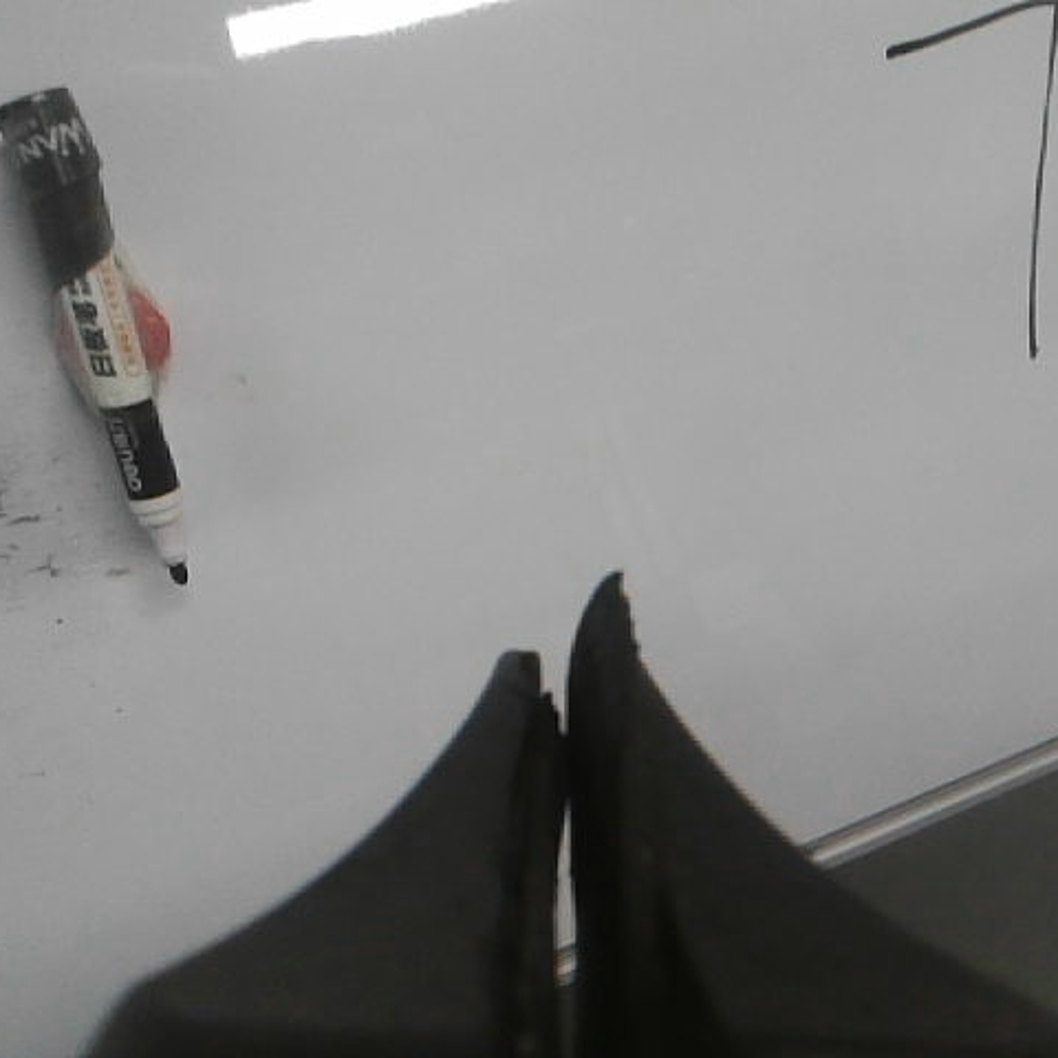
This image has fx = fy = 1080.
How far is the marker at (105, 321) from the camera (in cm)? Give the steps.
Real size ≈ 11.6 cm
Endpoints: (15, 99), (182, 510)
Apparent size = √((182 - 15)² + (510 - 99)²) = 444 px
Depth = focal length × real size / apparent size = 1080 × 11.6 / 444 = 28.2 cm
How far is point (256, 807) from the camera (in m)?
0.382
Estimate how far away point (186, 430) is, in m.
0.333
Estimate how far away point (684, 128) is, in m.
0.352
